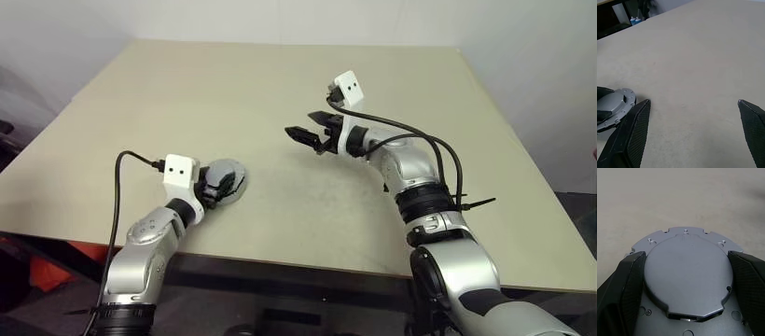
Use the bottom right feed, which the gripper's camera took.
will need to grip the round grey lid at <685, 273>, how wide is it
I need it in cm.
That'd be about 4.8 centimeters.

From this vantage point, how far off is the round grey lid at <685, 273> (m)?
The camera is 0.084 meters from the round grey lid at <685, 273>.

